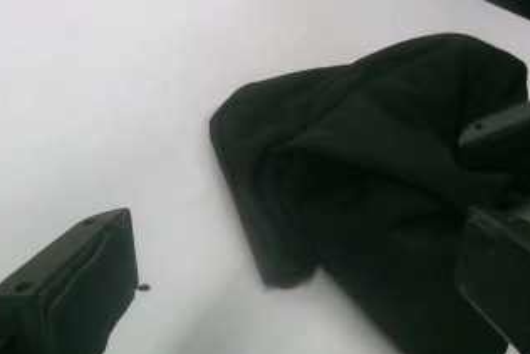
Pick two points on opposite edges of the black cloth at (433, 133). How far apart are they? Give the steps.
Actual size ~ 13.8 cm
Edges: (339, 283), (488, 46)
Size in pixels = sqrt((488 - 339)**2 + (283 - 46)**2) = 280 px
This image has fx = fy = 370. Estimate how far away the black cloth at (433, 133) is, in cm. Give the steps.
Depth = focal length * actual size / size in pixels = 370 * 13.8 / 280 = 18.2 cm
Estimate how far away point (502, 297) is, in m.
0.077
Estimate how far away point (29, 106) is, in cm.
20.8
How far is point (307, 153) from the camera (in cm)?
17.2
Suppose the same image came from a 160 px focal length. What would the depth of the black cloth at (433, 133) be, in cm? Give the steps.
Depth = focal length * actual size / size in pixels = 160 * 13.8 / 280 = 7.9 cm
